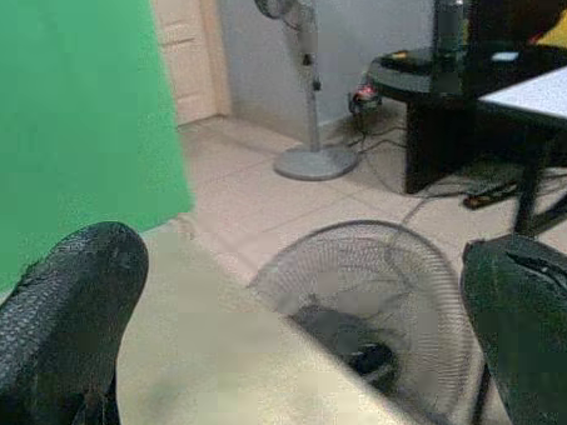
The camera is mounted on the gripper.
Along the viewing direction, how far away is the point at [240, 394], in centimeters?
Roughly 30 cm from the viewpoint.
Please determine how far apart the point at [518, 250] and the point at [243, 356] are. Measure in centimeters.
My estimate is 26 cm.
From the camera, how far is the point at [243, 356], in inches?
That's 13 in.
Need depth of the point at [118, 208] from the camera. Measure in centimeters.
It's about 46 cm away.
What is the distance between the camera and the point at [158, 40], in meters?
0.43 m.
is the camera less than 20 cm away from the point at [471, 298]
yes
